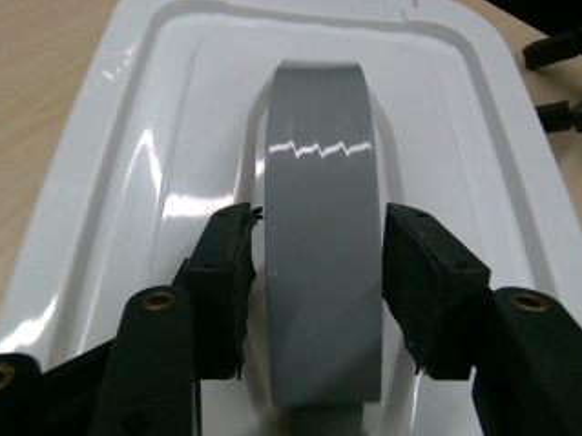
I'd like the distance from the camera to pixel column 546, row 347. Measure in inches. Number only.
2.3
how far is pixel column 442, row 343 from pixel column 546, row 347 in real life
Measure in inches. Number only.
0.8
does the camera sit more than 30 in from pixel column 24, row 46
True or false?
false
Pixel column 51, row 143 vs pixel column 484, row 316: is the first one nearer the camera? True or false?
false
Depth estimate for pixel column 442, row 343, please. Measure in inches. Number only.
3.0
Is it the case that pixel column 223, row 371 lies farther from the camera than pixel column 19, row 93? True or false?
false
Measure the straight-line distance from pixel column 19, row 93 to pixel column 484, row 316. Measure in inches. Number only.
13.8
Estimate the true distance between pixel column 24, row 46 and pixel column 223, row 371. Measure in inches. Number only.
14.2
